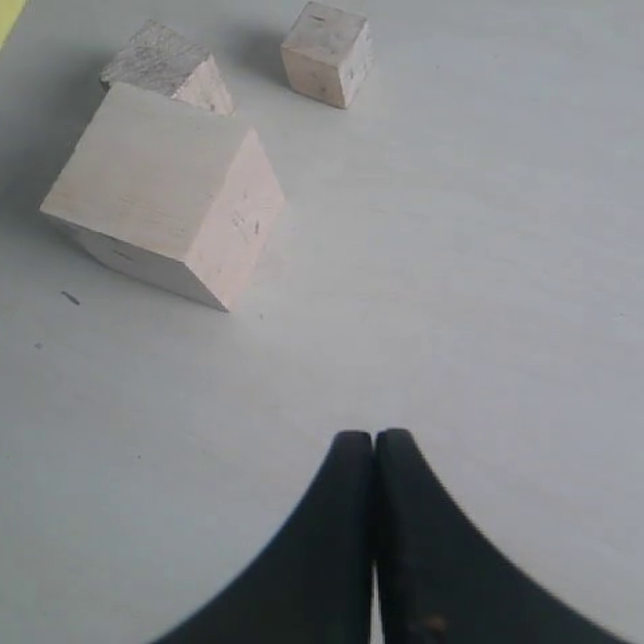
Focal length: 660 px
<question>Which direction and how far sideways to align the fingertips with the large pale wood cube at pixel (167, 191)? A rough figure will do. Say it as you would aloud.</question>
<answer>left by four inches</answer>
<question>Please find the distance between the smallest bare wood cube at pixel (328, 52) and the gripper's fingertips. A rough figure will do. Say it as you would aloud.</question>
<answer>thirteen inches</answer>
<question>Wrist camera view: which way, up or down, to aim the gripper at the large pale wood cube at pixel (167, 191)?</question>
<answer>up</answer>
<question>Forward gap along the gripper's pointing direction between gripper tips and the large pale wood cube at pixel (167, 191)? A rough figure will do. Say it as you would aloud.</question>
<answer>eight inches</answer>
